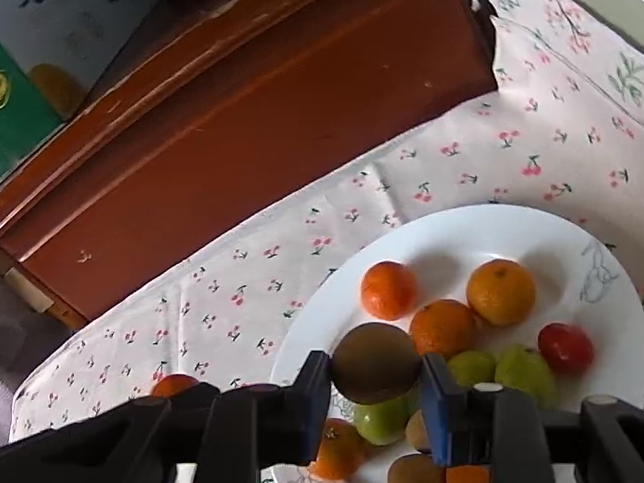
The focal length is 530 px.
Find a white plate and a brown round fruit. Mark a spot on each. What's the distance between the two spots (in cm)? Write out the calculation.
White plate: at (585, 287), depth ≈ 24.4 cm
Brown round fruit: at (373, 360), depth ≈ 13.7 cm
Offset across the image ≈ 10.5 cm
Depth offset = 24.4 − 13.7 = 10.7 cm
Distance = √(offset across the image² + depth offset²) = √(10.5² + 10.7²) = 15.0 cm
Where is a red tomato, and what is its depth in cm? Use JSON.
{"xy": [565, 347], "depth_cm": 21.8}
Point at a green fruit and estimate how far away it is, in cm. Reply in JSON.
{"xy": [522, 370], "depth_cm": 21.5}
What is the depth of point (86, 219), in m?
0.381
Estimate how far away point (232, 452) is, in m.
0.072
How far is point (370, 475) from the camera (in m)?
0.239
